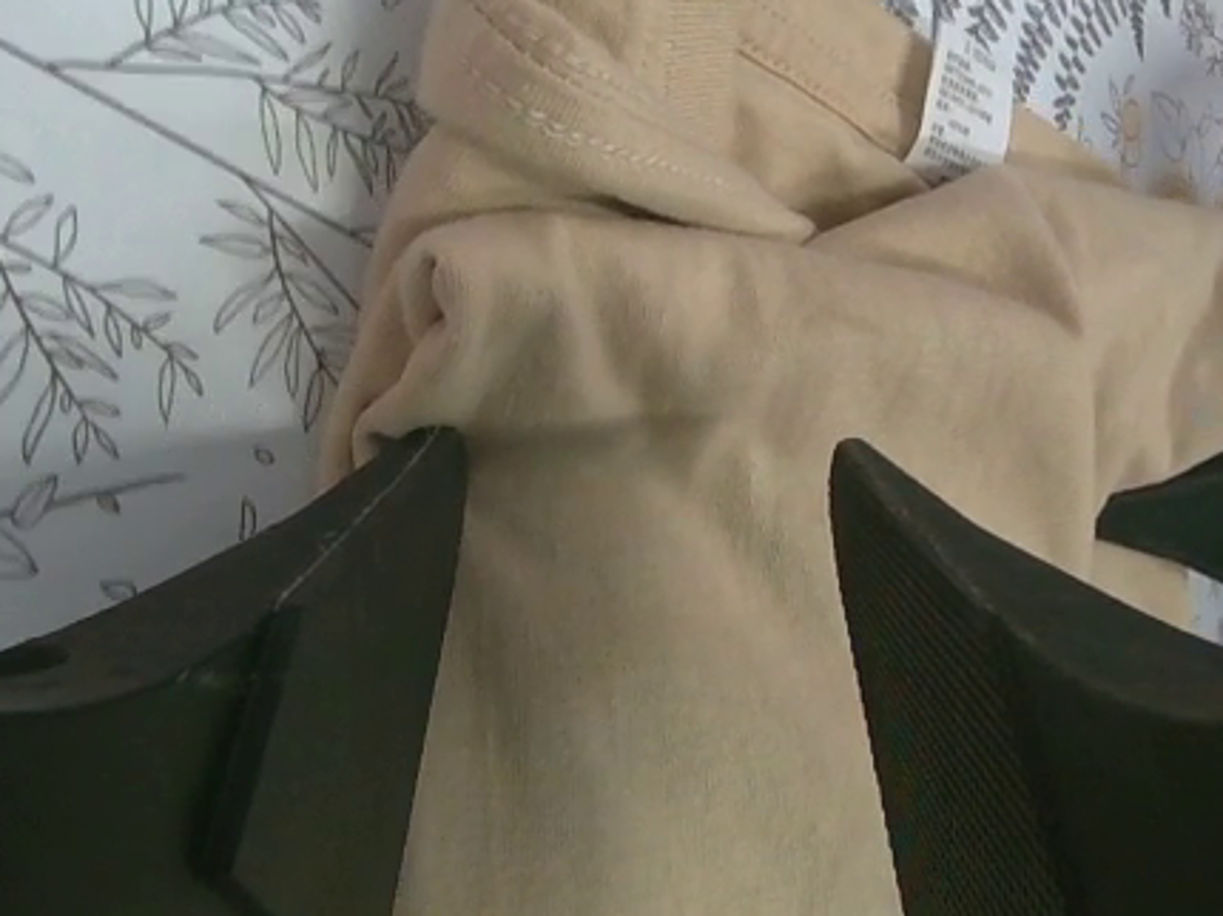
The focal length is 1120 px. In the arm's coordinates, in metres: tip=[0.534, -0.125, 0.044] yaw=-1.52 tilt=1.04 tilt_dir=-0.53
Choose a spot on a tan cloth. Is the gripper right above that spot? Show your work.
Tan cloth: at (664, 271)
Where the gripper would land: (601, 450)
Gap right in the image ≈ 0.005 m
Gap up in the image ≈ 0.025 m
Image right, in the arm's axes = (cos(yaw), sin(yaw)) = (cos(-1.52), sin(-1.52)) = (0.051, -0.999)
Image up, in the arm's axes = (-sin(yaw), cos(yaw)) = (0.999, 0.051)
Move = gap right × image right + gap up × image up = 0.005 × (0.051, -0.999) + 0.025 × (0.999, 0.051) = (0.025, -0.004) m
Goal = tip + move = (0.534, -0.125) + (0.025, -0.004) = (0.559, -0.129) m
Length of the move = √(0.025² + (-0.004)²) = 0.025 m
Lined up (within 0.02 m)? 0.025 ≥ 0.02, so no
